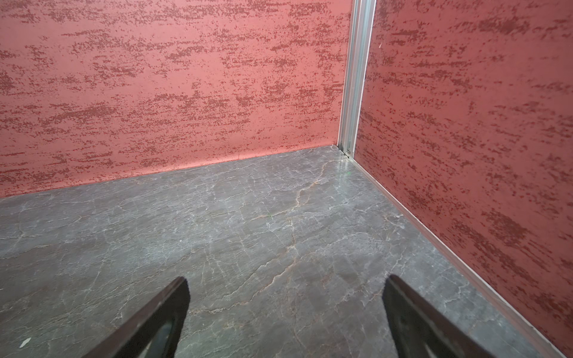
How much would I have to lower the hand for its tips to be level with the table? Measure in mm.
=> 123
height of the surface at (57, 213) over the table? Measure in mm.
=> 0
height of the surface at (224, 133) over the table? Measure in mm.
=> 51
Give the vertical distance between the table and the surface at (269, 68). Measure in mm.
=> 167
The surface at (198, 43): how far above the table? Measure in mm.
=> 214
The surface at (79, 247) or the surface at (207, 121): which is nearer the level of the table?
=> surface at (79, 247)
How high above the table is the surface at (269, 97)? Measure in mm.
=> 113
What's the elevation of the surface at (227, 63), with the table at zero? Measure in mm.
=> 180
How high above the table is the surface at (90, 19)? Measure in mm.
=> 252
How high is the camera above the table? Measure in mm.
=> 216
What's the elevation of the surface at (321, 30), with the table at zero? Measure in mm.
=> 223
